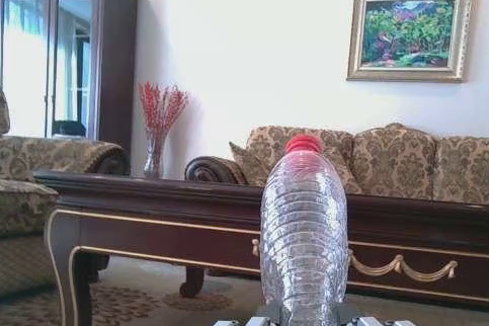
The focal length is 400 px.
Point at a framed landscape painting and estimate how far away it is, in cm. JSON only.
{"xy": [410, 33], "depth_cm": 277.8}
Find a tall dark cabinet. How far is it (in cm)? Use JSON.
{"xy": [64, 60], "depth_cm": 311.6}
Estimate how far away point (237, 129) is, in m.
3.15
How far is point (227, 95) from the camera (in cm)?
315.0
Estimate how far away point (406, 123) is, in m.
2.83
